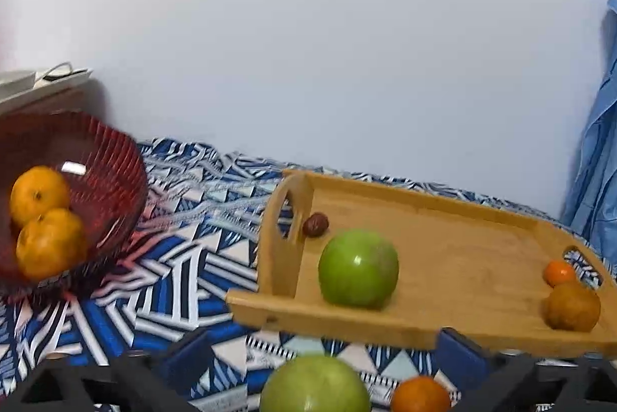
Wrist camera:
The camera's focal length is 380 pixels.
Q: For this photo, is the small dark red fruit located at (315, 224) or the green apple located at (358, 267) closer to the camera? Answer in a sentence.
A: The green apple sits closer.
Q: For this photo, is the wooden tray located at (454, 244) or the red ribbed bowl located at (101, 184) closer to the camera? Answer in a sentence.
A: The red ribbed bowl sits closer.
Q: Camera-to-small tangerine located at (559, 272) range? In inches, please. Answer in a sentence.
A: That's 13 inches.
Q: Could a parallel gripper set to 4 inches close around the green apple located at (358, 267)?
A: yes
